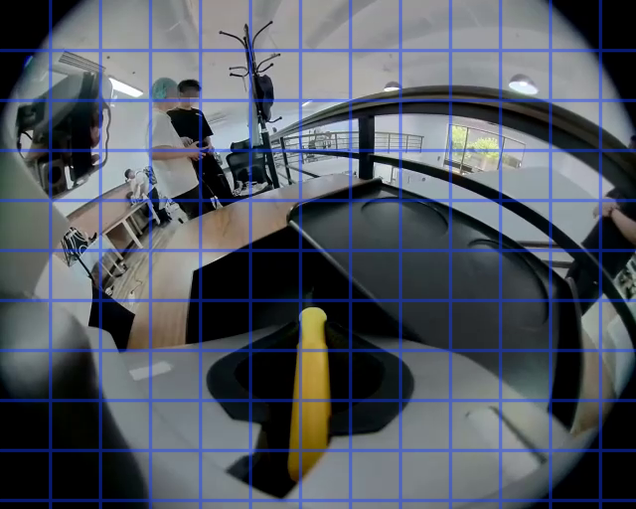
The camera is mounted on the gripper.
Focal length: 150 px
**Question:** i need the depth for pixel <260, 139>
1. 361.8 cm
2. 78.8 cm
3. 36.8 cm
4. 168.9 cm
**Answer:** 2.

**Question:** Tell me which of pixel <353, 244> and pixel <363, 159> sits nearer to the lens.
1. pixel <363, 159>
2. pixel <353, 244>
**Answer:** 2.

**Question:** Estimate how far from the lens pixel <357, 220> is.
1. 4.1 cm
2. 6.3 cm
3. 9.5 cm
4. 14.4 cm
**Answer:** 4.

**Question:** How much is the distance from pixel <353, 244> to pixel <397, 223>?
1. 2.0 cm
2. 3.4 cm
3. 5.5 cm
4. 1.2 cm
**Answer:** 3.

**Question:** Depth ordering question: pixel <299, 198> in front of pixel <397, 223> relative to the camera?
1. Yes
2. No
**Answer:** 2.

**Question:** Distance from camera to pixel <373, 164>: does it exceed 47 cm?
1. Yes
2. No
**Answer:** 1.

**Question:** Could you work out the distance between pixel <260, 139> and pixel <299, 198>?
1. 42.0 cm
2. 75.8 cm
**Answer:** 2.

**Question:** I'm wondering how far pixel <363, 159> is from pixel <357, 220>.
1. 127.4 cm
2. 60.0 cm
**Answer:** 2.

